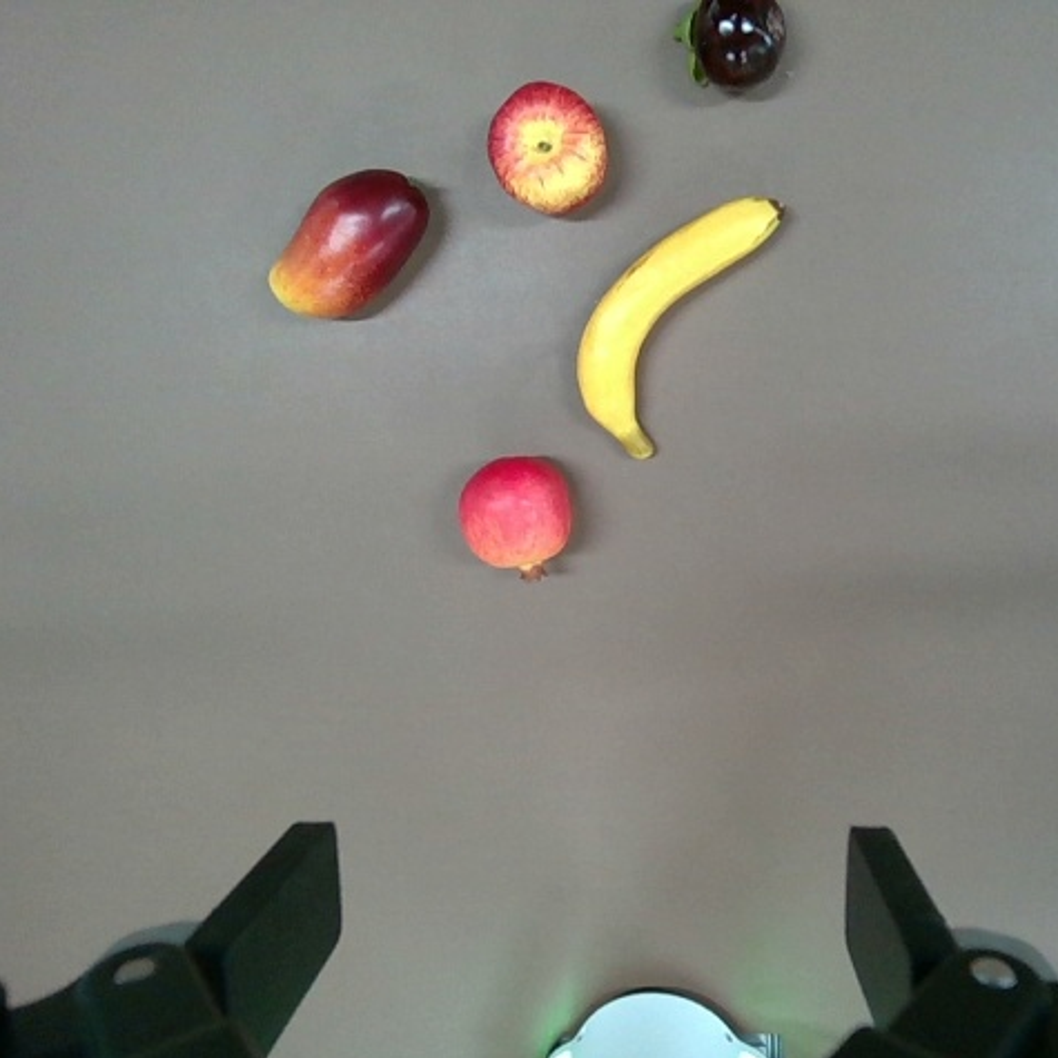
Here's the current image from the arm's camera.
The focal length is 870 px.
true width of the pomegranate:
0.077 meters
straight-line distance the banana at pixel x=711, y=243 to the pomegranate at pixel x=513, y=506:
0.214 meters
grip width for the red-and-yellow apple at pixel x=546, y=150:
0.074 meters
